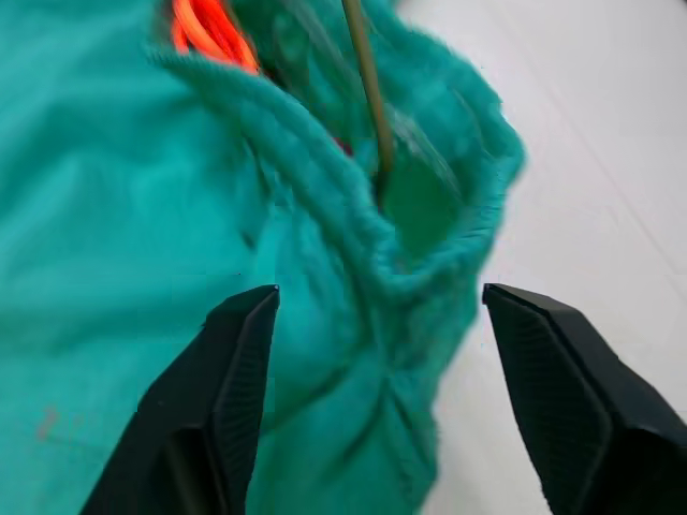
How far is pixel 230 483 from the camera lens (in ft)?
0.210

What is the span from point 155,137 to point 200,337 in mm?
135

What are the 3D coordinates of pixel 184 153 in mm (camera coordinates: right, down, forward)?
(-66, -44, 180)

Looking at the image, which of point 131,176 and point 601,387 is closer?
point 601,387

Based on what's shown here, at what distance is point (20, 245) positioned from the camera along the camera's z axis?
0.498 feet

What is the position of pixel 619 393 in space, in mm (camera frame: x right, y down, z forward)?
(42, 20, 62)

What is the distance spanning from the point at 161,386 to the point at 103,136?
147mm

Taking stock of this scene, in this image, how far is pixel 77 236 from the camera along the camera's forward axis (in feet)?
0.521

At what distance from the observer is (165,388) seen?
0.212 ft

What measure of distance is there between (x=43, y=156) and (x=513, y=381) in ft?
0.607

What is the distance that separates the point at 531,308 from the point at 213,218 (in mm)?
132

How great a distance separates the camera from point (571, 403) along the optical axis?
0.223 ft

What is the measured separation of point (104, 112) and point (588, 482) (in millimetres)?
198

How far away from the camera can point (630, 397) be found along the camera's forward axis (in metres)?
0.062

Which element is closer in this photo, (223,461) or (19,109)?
(223,461)

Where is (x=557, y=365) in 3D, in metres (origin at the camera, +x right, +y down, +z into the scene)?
(0.037, 0.018, 0.072)

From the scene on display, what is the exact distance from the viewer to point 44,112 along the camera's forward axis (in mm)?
170

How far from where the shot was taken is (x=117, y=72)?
0.578 feet

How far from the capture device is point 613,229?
0.938 feet

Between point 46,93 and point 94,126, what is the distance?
0.079 ft

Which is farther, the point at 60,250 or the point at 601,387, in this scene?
the point at 60,250
